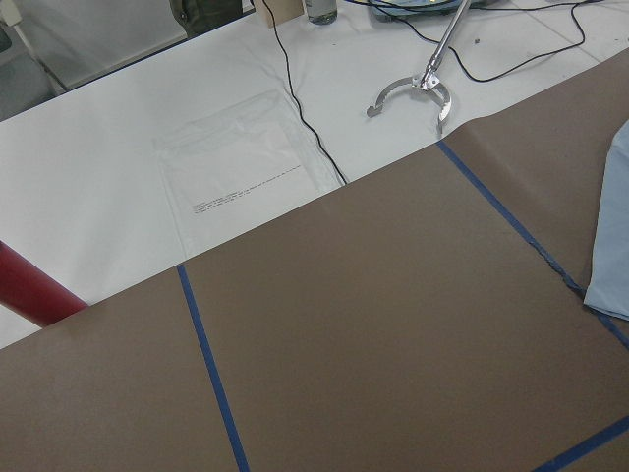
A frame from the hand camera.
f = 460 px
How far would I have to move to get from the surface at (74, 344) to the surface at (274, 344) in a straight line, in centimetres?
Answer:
About 25.9 cm.
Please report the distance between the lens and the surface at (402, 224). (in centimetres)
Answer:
About 58.9 cm.
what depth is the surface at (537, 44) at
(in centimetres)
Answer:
About 89.2 cm.
